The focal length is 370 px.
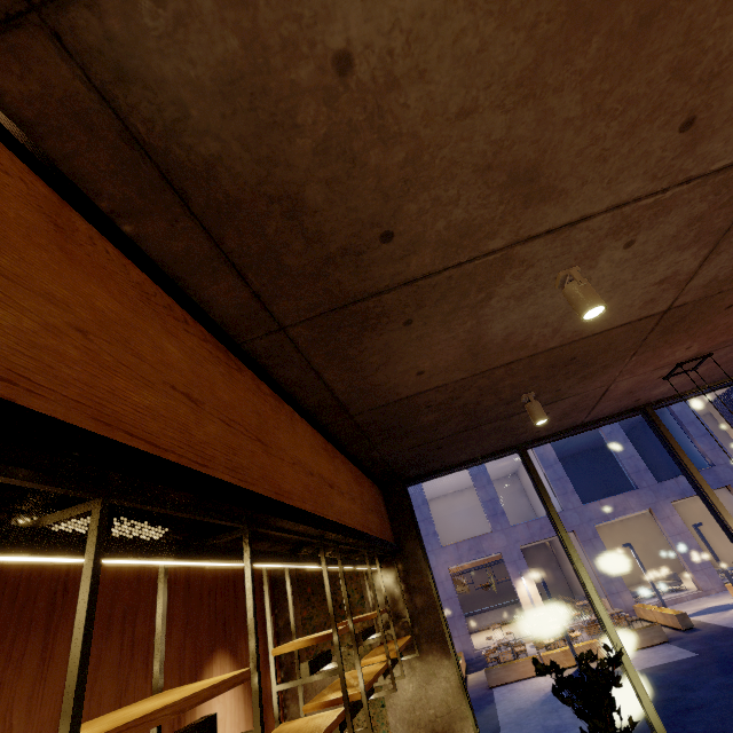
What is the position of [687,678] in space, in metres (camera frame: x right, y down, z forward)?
(8.12, 7.88, 9.26)

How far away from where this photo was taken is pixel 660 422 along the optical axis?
553 cm

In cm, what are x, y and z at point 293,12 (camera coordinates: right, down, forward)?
(-22, -105, 109)

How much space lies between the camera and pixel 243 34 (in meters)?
1.10

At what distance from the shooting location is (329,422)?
3.50 m

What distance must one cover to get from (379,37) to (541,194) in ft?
3.61

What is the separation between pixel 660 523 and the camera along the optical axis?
18703 mm

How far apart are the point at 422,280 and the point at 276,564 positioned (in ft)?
6.84

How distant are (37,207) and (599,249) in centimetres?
281

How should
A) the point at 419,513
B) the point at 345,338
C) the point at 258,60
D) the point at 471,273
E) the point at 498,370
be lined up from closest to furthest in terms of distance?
the point at 258,60
the point at 471,273
the point at 345,338
the point at 498,370
the point at 419,513

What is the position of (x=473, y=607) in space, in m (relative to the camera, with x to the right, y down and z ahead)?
(7.41, 16.67, 25.34)

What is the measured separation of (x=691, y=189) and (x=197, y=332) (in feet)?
9.41

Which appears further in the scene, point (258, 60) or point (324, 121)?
point (324, 121)

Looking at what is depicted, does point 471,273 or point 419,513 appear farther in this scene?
point 419,513

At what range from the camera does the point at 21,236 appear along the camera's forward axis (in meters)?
1.10

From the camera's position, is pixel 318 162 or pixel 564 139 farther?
pixel 564 139

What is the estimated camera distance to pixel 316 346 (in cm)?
247

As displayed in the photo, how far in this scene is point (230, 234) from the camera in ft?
5.37

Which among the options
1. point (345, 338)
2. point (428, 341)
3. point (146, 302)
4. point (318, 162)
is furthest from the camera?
point (428, 341)

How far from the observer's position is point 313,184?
5.06ft

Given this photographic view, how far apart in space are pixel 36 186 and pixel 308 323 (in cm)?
132

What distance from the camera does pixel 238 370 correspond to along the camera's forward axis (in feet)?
7.41

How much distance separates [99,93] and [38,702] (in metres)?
3.61
